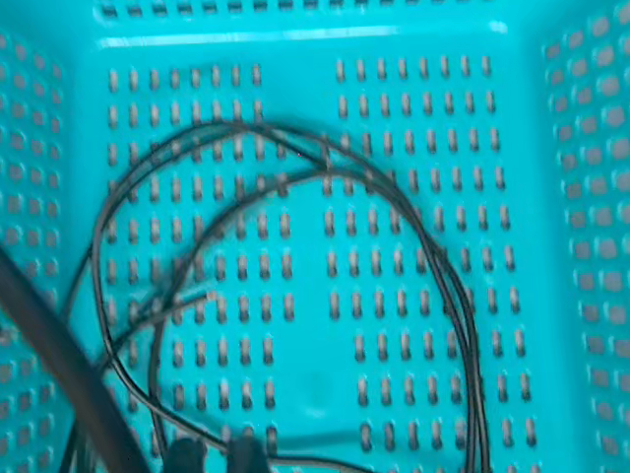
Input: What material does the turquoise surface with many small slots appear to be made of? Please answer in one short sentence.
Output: It appears to be made of plastic.
Input: Please tell me whether the black coil @ (460, 300) or the surface at (6, 205) is farther from the camera.
Output: the black coil @ (460, 300)
Input: Is the surface at (449, 85) less than 460 millimeters from the camera?
Output: yes
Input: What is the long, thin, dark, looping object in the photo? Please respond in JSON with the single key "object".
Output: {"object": "cable"}
Input: How much distance separates the camera from the surface at (290, 348)?
Output: 279 millimeters
Input: What is the true 3D distance from the surface at (271, 410) to the black coil @ (460, 300)?
Output: 85 millimeters
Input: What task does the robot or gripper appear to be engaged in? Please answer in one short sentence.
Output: It appears to be picking up a cable from a basket or placing one into it.
